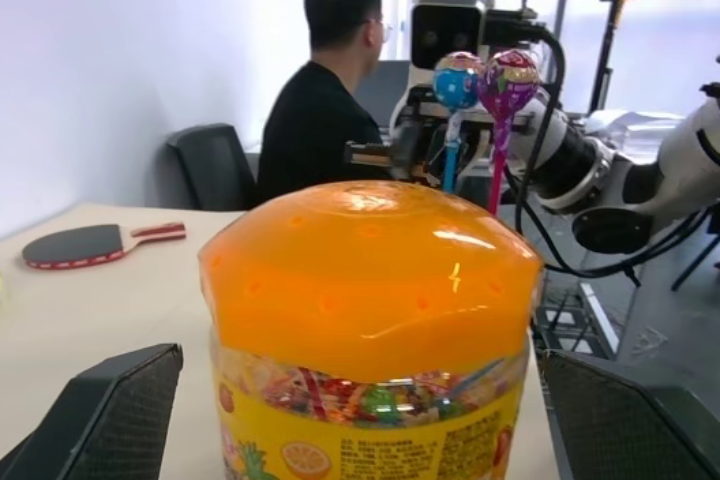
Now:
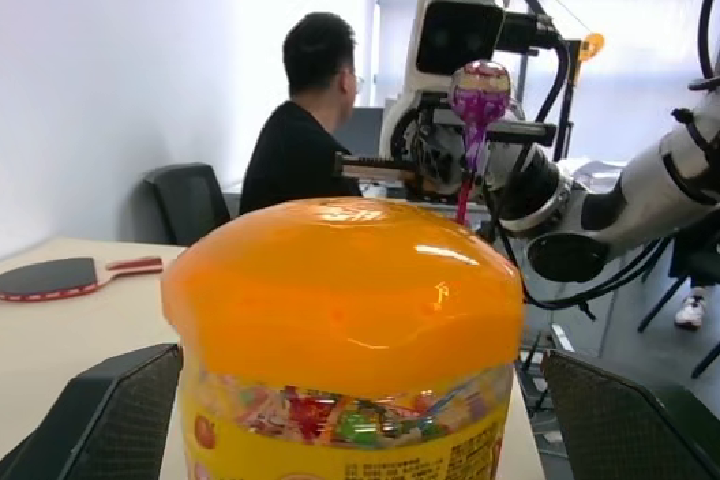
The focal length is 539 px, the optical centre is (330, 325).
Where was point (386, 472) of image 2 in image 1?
[380, 450]
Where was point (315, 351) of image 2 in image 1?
[311, 338]
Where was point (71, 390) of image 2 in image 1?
on the gripper
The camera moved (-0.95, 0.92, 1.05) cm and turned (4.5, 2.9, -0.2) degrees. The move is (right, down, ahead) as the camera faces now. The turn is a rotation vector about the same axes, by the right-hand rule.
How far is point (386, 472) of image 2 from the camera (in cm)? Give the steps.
In image 1: (380, 450)
Lens distortion: small
With the camera's turn undone = (380, 450) rotated by (-4.5, -2.9, 0.2) degrees = (353, 495)
Parallax in x = 353 − 386 = -33 px
Pixels from centre = 353 − 330 = 23 px
Depth = (focal length × move right − pixels from centre × move ahead) ÷ parallax = (539 × (-0.95) − 23 × 1.05) ÷ (-33) = (-512.05 − 24.15) ÷ (-33) = -536.2 ÷ (-33) = 16.2 cm
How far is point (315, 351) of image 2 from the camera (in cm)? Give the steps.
In image 1: (311, 338)
Lens distortion: small
With the camera's turn undone = (311, 338) rotated by (-4.5, -2.9, 0.2) degrees = (283, 381)
Parallax in x = 283 − 315 = -32 px
Pixels from centre = 283 − 330 = -47 px
Depth = (focal length × move right − pixels from centre × move ahead) ÷ parallax = (539 × (-0.95) − (-47) × 1.05) ÷ (-32) = (-512.05 − (-49.35)) ÷ (-32) = -462.7 ÷ (-32) = 14.5 cm
